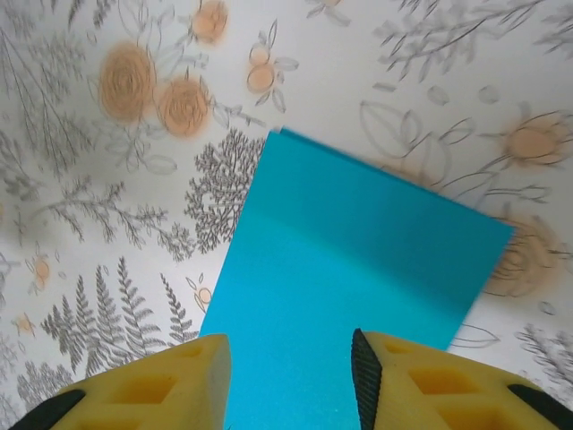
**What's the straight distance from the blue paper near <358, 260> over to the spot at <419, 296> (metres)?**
0.025 m.

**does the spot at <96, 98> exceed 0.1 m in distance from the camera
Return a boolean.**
True

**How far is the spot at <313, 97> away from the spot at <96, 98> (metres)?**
0.127 m.

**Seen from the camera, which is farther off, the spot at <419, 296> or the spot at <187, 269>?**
The spot at <187, 269>.

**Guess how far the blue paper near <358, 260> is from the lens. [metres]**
0.135 m.

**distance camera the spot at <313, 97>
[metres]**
0.140 m.

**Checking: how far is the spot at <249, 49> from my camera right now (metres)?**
0.150 m.

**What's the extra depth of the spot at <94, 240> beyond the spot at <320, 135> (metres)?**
0.057 m.

